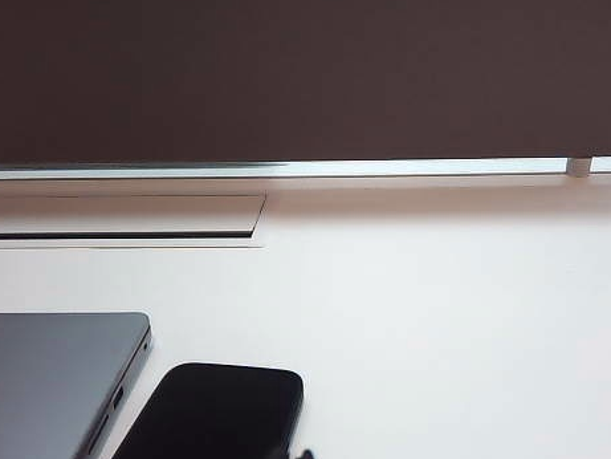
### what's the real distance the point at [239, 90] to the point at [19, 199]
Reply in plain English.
I'd say 251 mm.

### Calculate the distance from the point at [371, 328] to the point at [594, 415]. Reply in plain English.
Around 145 mm, point to point.

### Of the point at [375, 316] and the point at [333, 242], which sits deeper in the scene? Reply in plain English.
It's the point at [333, 242].

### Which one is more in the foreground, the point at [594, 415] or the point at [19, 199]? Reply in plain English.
The point at [594, 415], I think.

